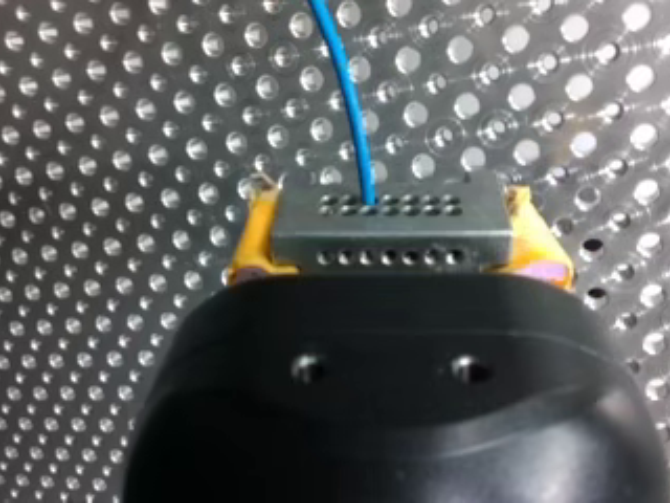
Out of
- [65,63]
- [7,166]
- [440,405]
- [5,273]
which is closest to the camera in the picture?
[440,405]

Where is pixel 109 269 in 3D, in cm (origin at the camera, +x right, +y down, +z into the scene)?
(-11.2, 0.9, 32.1)

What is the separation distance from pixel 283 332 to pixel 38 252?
299 millimetres

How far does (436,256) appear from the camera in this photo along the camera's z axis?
11.2 cm

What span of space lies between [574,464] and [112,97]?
0.274 meters

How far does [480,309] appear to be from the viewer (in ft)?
0.243

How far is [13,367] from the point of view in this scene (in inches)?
14.49

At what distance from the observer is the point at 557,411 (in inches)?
2.43

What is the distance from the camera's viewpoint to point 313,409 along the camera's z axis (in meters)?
0.063

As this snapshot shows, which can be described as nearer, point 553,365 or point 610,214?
point 553,365

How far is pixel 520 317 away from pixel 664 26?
17.9cm

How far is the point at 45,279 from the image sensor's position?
338mm

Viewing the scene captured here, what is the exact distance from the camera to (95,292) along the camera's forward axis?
0.333 m

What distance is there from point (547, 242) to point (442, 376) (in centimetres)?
5.9

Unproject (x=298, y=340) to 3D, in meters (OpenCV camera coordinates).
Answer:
(-0.004, 0.010, 0.072)

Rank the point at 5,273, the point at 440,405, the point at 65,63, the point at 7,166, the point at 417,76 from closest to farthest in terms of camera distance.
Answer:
the point at 440,405
the point at 417,76
the point at 65,63
the point at 7,166
the point at 5,273

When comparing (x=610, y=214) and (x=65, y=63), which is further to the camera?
(x=65, y=63)

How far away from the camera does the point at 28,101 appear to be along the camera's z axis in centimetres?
30.5

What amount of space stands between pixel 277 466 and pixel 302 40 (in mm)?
215

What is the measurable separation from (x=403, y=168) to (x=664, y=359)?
0.127m

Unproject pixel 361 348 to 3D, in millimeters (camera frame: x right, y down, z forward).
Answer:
(3, 11, 70)

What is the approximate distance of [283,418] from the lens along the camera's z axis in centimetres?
6.3
